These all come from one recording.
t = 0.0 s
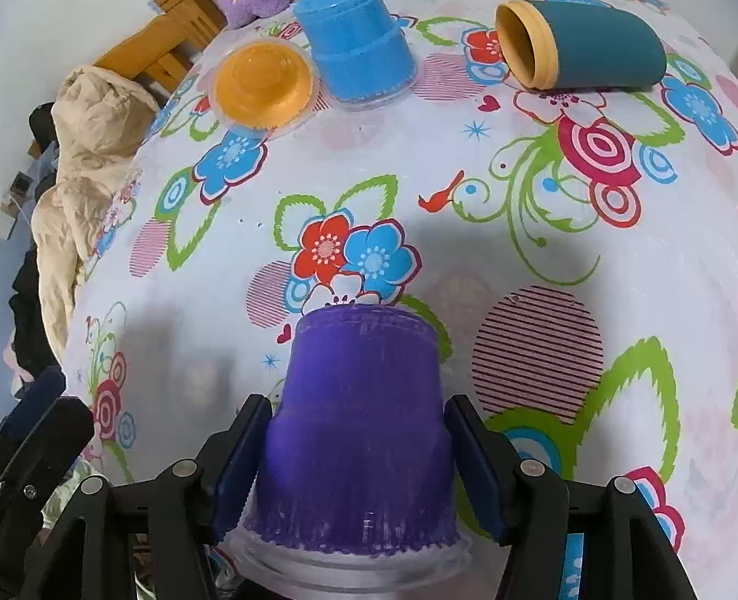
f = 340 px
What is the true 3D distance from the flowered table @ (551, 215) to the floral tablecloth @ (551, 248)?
18 mm
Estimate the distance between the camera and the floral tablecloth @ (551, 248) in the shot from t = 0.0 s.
136 mm
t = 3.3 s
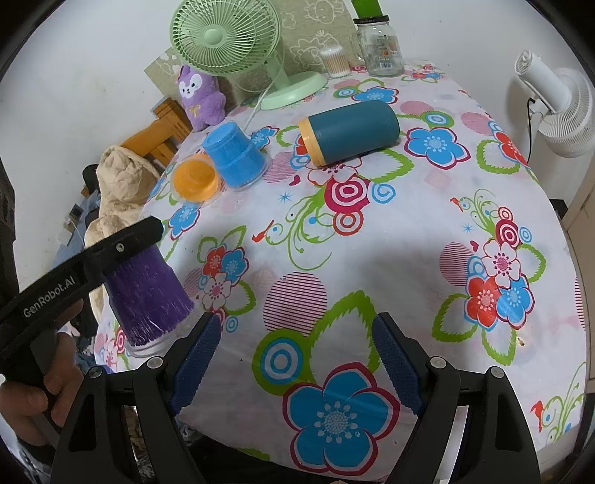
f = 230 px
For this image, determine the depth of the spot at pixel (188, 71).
424 mm
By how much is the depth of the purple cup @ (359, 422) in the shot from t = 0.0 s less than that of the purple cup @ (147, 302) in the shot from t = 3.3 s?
45 mm
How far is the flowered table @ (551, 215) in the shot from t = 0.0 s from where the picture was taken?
141 mm
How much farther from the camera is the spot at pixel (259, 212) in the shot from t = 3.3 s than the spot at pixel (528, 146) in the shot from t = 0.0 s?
110 mm
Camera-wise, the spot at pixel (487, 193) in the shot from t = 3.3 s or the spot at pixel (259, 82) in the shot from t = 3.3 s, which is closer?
the spot at pixel (487, 193) in the shot from t = 3.3 s
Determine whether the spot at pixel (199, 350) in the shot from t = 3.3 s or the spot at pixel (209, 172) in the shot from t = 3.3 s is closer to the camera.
the spot at pixel (199, 350) in the shot from t = 3.3 s
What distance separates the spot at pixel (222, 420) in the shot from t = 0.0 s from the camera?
163 mm
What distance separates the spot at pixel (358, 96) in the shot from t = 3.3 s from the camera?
325 mm
